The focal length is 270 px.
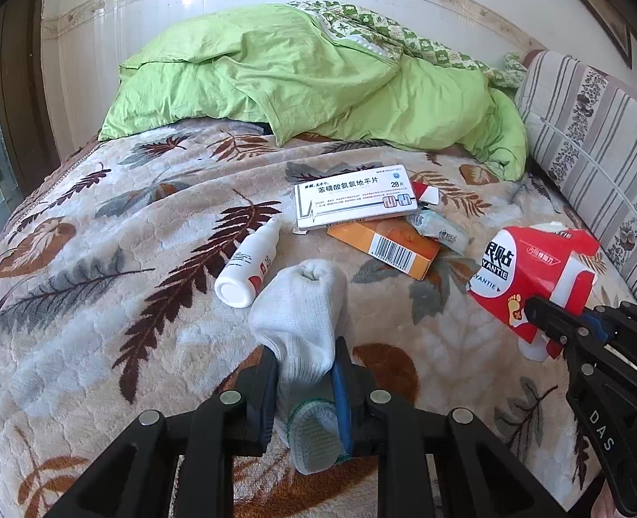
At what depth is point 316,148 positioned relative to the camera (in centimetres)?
43.2

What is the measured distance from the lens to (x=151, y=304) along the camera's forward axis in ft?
0.567

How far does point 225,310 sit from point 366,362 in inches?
4.09

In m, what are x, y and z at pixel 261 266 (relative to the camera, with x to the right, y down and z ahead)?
(-0.042, 0.005, 0.195)

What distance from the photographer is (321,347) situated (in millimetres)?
96

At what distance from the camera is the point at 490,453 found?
0.046 m

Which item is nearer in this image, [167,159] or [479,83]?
[167,159]

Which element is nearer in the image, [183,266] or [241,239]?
[183,266]

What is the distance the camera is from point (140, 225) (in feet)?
0.739

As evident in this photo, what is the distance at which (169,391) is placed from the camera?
0.128 meters

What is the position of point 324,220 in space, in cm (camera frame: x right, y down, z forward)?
(0.5, -3.4, 23.8)

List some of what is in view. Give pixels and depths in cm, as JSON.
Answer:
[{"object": "white medicine box", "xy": [356, 196], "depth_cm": 24.0}, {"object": "white sock", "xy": [301, 308], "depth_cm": 9.7}, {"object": "green duvet", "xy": [308, 88], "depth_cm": 43.3}, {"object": "orange box", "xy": [389, 249], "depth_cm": 23.4}, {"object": "crumpled green-white wrapper", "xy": [440, 229], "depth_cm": 21.7}, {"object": "white spray bottle", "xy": [248, 264], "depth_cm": 18.6}]

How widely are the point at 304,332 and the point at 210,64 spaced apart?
1.817 ft

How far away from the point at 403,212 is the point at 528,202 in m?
0.422

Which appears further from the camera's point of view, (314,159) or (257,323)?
(314,159)

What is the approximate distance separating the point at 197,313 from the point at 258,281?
50 mm

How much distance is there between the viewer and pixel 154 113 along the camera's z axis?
0.435 metres

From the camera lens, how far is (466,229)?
1.012 ft
